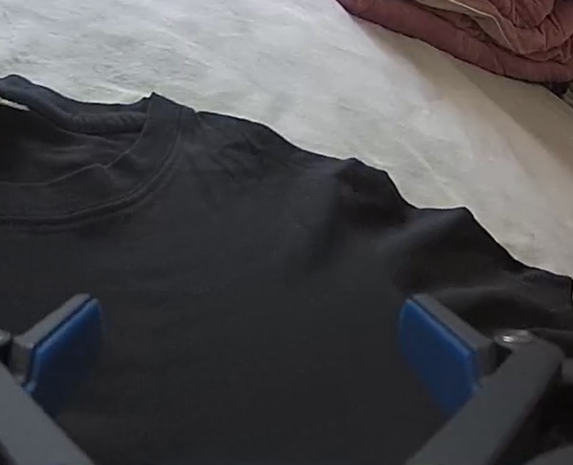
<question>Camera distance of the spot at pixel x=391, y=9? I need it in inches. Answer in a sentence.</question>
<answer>The depth is 28.3 in.</answer>
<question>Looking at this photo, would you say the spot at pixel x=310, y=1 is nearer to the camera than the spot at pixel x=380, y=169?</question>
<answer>no</answer>
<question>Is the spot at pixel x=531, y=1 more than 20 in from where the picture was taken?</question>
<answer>yes</answer>
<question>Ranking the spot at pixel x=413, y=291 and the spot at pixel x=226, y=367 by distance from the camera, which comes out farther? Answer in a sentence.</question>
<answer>It's the spot at pixel x=413, y=291.</answer>
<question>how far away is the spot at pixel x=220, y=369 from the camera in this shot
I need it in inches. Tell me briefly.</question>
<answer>About 7.7 in from the camera.</answer>
